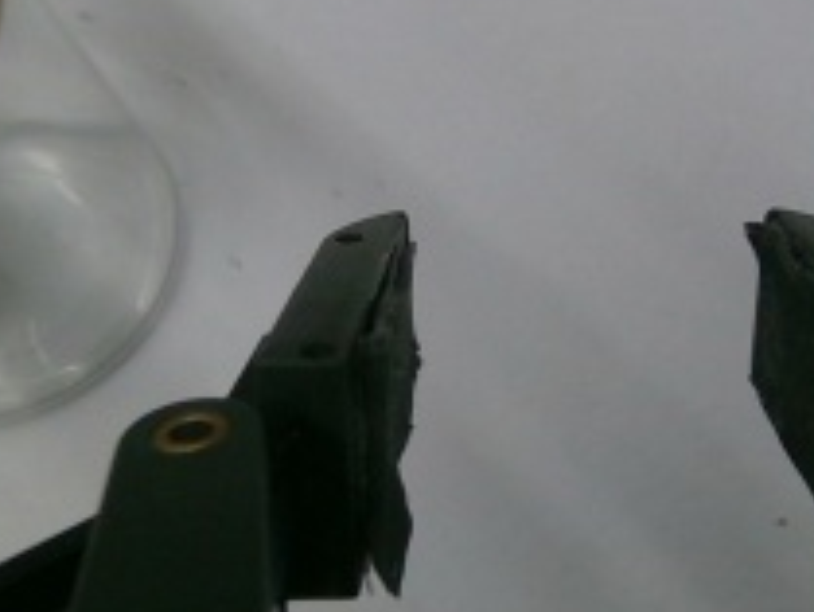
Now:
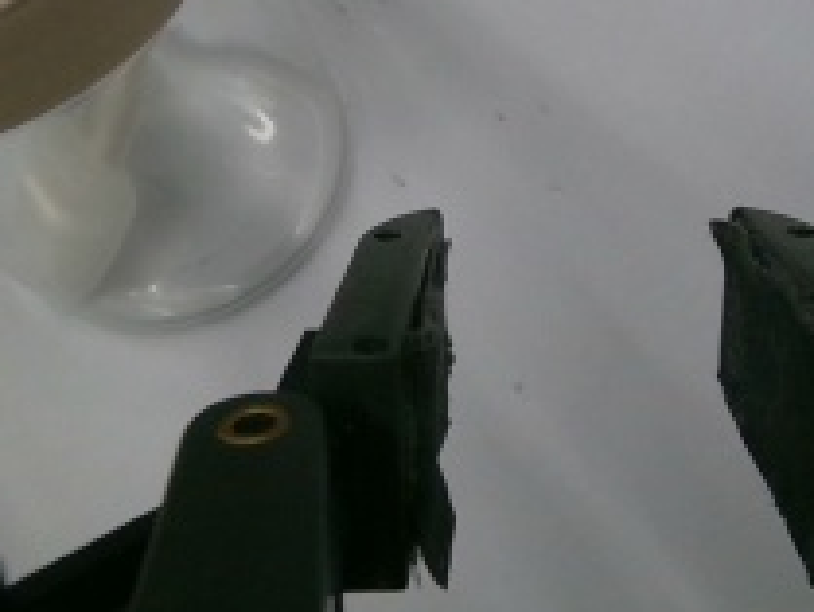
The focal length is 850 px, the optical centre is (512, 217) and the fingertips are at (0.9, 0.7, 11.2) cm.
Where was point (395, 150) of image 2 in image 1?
[234, 228]
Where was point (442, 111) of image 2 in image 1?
[279, 186]
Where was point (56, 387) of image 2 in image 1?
out of view
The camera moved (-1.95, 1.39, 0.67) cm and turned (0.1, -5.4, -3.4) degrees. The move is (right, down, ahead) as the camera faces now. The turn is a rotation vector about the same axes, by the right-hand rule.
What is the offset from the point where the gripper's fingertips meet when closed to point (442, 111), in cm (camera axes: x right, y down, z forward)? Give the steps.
In image 1: (279, 186)
Lens distortion: small
With the camera's turn undone = (279, 186) rotated by (-0.1, 5.4, 3.4) degrees = (365, 177)
Shift in x = 365 - 442 = -77 px
Pixels from centre = 365 - 512 = -147 px
Depth = (focal length * move right - pixels from centre * move ahead) / shift = (850 * (-1.95) - (-147) * 0.67) / (-77) = (-1657.5 - (-98.49)) / (-77) = -1559.01 / (-77) = 20.2 cm
Right of the camera = (x - centre x) * depth / focal length = (442 - 512) * 20.2 / 850 = -1.7 cm
Down from the camera = (y - centre y) * depth / focal length = (111 - 217) * 20.2 / 850 = -2.5 cm
Offset = (right, down, depth) - fingertips = (-1.7, -2.5, 20.2) - (0.9, 0.7, 11.2) = (-2.6, -3.2, 9.0) cm
Between the fingers? no
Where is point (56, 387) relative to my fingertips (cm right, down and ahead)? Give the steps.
In image 1: out of view, so can't triangulate
Depth ≈ 17.5 cm
Right of the camera = (x - centre x) * depth / focal length = (56 - 512) * 17.5 / 850 = -9.4 cm
Down from the camera = (y - centre y) * depth / focal length = (387 - 217) * 17.5 / 850 = 3.5 cm
Offset = (right, down, depth) - fingertips = (-9.4, 3.5, 17.5) - (0.9, 0.7, 11.2) = (-10.3, 2.8, 6.3) cm
Between the fingers? no
